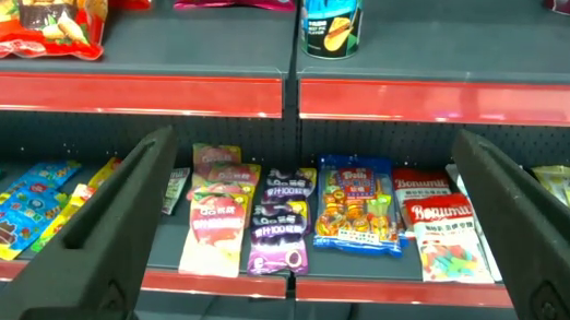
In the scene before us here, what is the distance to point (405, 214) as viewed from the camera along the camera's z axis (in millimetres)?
709

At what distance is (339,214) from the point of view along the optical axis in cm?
70.3

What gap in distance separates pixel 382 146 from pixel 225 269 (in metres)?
0.426

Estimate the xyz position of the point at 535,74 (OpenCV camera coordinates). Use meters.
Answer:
(0.250, -0.085, 0.355)

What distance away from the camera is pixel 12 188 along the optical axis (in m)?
0.805

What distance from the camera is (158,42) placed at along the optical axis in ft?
1.411

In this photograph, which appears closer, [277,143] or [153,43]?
[153,43]

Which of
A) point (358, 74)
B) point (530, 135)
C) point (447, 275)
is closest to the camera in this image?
point (358, 74)

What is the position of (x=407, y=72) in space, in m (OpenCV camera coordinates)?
(0.123, -0.088, 0.361)

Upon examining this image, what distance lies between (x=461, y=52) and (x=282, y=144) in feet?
1.565

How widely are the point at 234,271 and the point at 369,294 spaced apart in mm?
247

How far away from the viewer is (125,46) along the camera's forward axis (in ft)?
1.381

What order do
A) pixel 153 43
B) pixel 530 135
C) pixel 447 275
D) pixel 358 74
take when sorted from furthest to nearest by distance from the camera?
pixel 530 135
pixel 447 275
pixel 153 43
pixel 358 74

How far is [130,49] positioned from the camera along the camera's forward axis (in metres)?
0.415

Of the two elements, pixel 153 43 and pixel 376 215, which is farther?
pixel 376 215

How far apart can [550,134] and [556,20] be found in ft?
1.334

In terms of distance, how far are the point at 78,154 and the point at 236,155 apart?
0.409 metres

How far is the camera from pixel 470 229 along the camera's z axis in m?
0.674

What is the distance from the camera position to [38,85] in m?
0.396

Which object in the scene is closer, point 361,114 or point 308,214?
point 361,114

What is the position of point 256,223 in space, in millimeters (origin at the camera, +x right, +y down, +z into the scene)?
(-57, 126, 718)

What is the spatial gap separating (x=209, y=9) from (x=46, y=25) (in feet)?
0.670

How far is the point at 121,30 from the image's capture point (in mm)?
459
